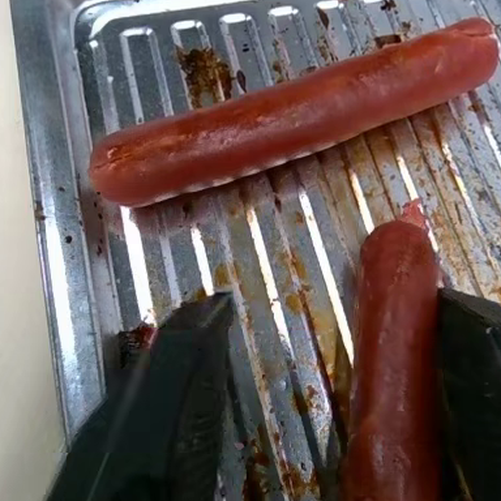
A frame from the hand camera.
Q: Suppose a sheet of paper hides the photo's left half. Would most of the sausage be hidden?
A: yes
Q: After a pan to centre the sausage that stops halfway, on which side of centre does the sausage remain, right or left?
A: left
